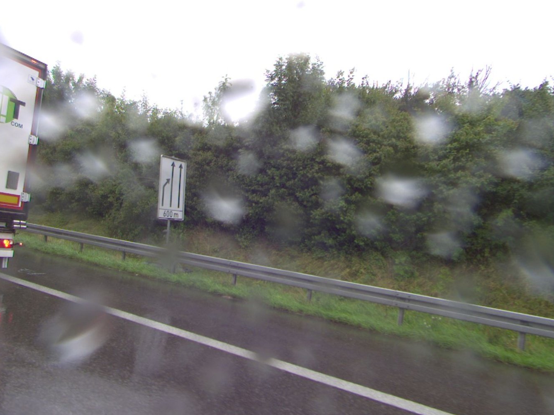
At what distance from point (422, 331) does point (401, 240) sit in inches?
198

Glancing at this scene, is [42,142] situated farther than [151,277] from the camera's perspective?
No

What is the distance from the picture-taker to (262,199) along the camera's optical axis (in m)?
14.1

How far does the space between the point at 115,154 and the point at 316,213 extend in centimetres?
1005

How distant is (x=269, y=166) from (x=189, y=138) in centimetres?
468

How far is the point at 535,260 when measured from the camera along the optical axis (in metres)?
11.4

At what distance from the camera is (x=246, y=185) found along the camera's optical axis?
48.3ft

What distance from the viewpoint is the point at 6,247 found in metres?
6.95

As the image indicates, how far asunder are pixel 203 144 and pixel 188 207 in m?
2.50

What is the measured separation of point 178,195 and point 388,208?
6.86 meters

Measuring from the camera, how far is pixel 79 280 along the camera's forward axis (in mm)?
7458

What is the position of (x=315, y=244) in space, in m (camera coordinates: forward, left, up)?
(13.80, -1.26, -1.20)

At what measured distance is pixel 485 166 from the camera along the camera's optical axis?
11.7 metres

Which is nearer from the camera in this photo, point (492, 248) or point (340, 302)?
point (340, 302)

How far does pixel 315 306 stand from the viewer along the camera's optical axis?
887cm

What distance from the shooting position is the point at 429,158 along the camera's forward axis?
1239 centimetres

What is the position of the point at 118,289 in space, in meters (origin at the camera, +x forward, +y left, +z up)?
(11.97, 4.83, -2.40)

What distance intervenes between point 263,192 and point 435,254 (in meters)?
5.86

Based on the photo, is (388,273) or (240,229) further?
(240,229)

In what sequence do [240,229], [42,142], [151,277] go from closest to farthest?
[42,142]
[151,277]
[240,229]

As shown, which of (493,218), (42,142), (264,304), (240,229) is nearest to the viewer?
(42,142)

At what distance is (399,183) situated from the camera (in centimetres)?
1221

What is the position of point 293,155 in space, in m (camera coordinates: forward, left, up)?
(13.65, -0.50, 1.64)
